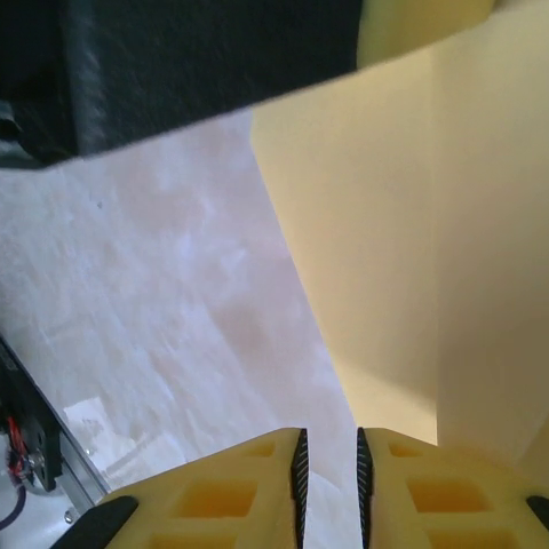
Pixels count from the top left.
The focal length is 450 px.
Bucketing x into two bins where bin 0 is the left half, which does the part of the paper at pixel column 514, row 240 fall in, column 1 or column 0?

Column 1

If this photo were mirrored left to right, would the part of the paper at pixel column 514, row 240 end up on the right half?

No

